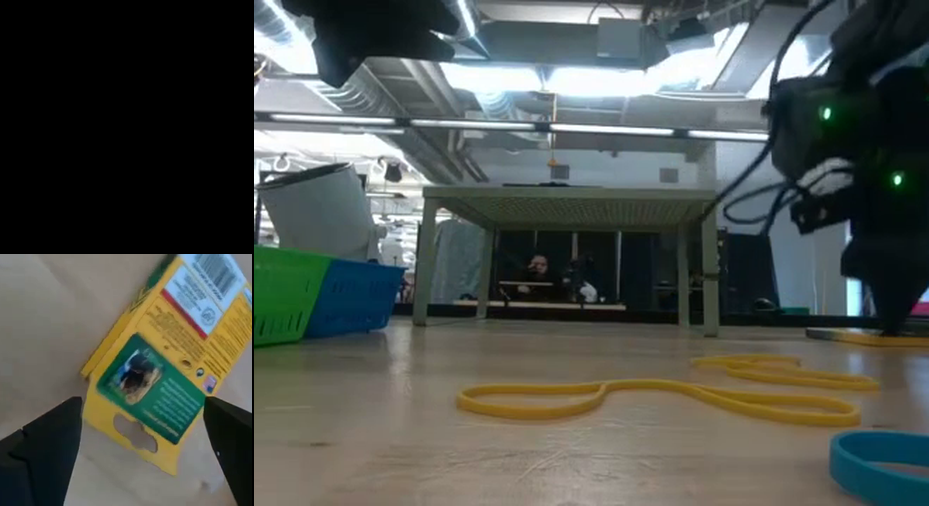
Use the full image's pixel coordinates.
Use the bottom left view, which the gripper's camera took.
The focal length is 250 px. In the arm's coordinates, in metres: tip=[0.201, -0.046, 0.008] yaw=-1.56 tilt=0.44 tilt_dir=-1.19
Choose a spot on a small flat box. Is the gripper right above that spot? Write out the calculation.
Small flat box: at (174, 359)
Spot straight below the gripper: (131, 396)
Offset right in the image ≈ 0.025 m
Offset up in the image ≈ 0.017 m
Image right, in the arm's axes = (cos(yaw), sin(yaw)) = (cos(-1.56), sin(-1.56)) = (0.011, -1.000)
Image up, in the arm's axes = (-sin(yaw), cos(yaw)) = (1.000, 0.011)
Move = offset right × image right + offset up × image up = 0.025 × (0.011, -1.000) + 0.017 × (1.000, 0.011) = (0.017, -0.025) m
New position = tip + move = (0.201, -0.046) + (0.017, -0.025) = (0.218, -0.071) m
Distance to move = √(0.017² + (-0.025)²) = 0.030 m
Lined up (within 0.02 m)? 0.030 ≥ 0.02, so no
